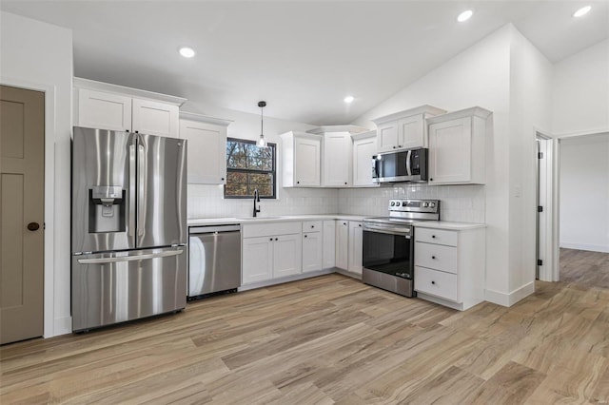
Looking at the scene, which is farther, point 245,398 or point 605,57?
point 605,57

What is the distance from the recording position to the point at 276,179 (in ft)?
16.0

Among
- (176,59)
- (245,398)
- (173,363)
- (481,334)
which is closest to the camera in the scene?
(245,398)

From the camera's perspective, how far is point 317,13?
293 centimetres

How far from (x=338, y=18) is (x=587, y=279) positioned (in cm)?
505

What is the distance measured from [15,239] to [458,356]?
3.65 metres

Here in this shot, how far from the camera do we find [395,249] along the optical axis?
371 centimetres

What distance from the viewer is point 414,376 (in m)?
2.02

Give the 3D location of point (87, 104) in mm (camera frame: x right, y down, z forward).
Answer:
(-2102, -952, 2898)

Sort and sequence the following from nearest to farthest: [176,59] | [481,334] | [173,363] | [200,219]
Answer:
[173,363] < [481,334] < [176,59] < [200,219]

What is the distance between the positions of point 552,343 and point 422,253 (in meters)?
1.34

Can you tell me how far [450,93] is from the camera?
12.7ft

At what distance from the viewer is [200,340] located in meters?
2.52

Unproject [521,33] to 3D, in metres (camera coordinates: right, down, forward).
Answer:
(2.57, -2.00, 3.55)

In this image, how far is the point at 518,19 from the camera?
330 centimetres

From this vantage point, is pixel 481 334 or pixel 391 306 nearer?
pixel 481 334

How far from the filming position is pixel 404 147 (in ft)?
12.7

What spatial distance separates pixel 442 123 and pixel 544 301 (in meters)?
2.39

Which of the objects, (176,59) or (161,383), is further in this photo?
(176,59)

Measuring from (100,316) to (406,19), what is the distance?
411cm

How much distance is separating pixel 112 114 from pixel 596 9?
5261mm

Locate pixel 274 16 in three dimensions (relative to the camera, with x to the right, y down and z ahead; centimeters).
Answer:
(-29, -180, 289)

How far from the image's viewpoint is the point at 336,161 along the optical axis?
488 cm
